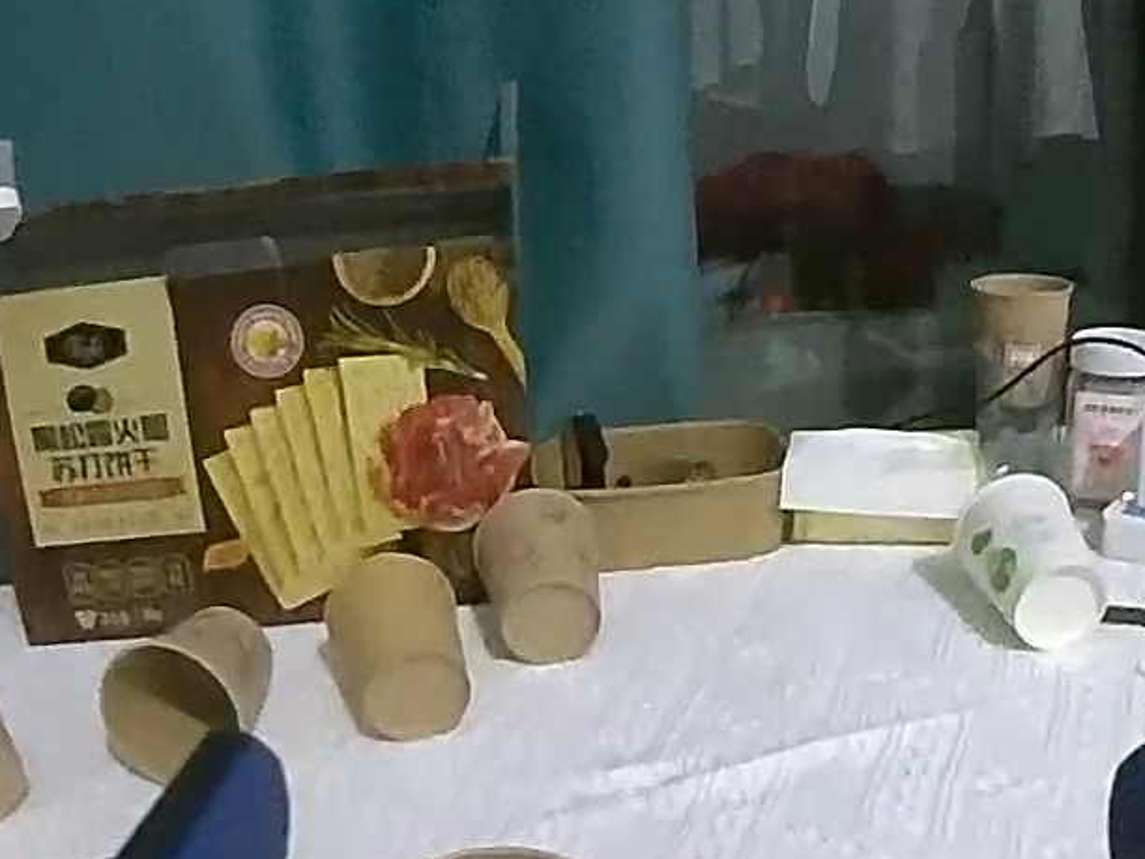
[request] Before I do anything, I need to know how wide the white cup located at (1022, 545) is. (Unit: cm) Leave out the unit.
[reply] 6.6
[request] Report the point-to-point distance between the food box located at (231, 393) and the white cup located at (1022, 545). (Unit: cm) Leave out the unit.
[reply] 45.2
